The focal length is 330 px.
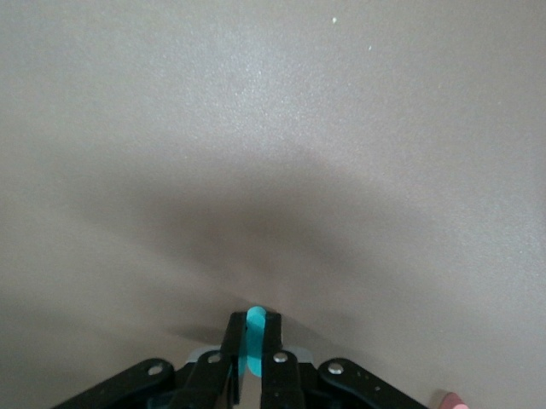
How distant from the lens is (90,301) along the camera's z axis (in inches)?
5.93

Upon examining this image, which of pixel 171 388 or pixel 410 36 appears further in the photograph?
pixel 410 36

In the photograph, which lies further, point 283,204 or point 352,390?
point 283,204

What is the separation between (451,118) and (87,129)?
15.7cm

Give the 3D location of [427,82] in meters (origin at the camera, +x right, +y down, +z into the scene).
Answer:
(0.066, -0.054, 0.141)

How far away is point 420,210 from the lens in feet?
0.496

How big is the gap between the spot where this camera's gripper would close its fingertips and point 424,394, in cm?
9.3

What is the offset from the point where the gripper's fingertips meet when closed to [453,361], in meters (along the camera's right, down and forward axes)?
(0.100, 0.016, 0.002)

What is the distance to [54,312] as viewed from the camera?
151mm

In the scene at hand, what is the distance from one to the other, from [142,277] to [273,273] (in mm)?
60

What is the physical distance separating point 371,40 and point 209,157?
0.276 ft

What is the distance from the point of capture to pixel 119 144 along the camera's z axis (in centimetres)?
13.9

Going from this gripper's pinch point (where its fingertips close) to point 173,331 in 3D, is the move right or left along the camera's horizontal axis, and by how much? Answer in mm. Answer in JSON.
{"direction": "left", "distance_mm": 38}

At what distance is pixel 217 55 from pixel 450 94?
0.331 feet

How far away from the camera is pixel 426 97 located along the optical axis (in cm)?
14.3

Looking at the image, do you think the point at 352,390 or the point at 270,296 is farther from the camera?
the point at 270,296

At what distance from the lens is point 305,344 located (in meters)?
0.160

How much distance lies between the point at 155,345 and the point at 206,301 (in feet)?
0.109

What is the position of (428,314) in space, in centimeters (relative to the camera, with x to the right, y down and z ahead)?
(7.5, 5.2, 16.1)

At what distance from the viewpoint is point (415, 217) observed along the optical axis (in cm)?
15.2

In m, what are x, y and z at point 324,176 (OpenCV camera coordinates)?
(0.022, -0.014, 0.146)

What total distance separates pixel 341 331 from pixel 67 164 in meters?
0.145

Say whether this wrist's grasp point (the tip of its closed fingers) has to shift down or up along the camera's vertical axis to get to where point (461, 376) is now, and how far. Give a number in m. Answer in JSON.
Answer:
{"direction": "down", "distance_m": 0.024}

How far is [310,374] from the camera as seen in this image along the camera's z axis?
0.379 ft

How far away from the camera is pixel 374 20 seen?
0.447 ft
